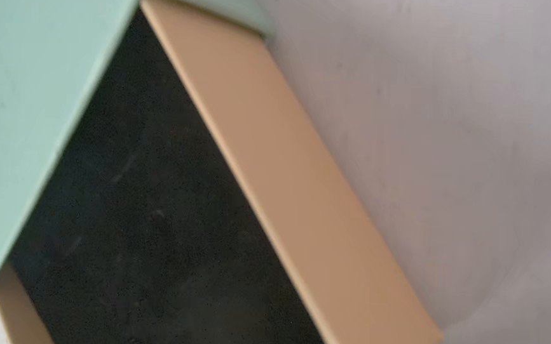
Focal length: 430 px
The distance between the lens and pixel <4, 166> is 9.3 cm.
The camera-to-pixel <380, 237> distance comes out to 8.1 cm.
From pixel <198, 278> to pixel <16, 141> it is 5.1 cm.
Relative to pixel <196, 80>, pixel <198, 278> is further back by 2.2 cm.
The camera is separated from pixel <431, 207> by 7.7 cm.
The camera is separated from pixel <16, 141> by 8.9 cm.
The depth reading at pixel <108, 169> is 9.7 cm.
